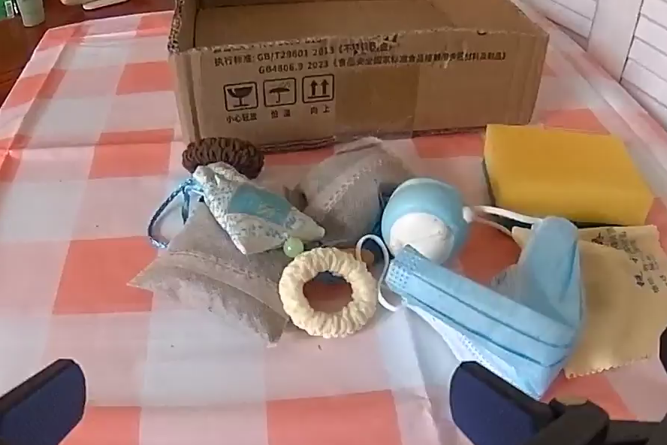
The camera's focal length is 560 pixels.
If the picture were mirrored horizontally, on which side of the cream scrunchie near (343, 323) would the brown scrunchie near (239, 153) show up, left or right? Right.
If we keep only the pixel columns to the right of the blue-and-white round plush's center, is the yellow sponge's center kept? Yes.
If a waterline drawn on the image rose steadily from its bottom edge, which of the yellow sponge or the cream scrunchie near (343, 323) would it reach first? The cream scrunchie.
If detections are sorted by top-left-origin y in ascending order, which comes first, the blue-and-white round plush or the cream scrunchie near (343, 323)? The blue-and-white round plush.
To set a cup down as far from the yellow sponge as possible, which side of the image should it go on, left or right? Left.
To move the brown scrunchie near (239, 153) onto the spot of the blue-and-white round plush by the shortest path, which way does it go in the image, right or left? Right.
